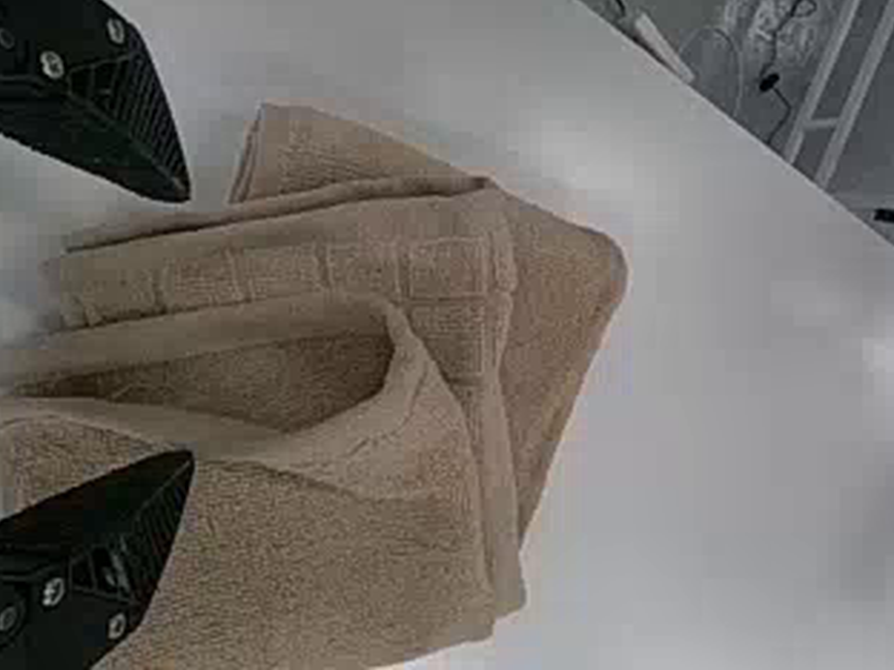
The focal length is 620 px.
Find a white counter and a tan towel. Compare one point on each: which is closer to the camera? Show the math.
White counter: pixel (755, 413), depth ~ 39.9 cm
Tan towel: pixel (365, 554), depth ~ 25.0 cm
Compare the depths: 25.0 < 39.9
Answer: tan towel
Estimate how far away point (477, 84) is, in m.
0.273
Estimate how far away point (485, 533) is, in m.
0.271
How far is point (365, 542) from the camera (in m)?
0.250
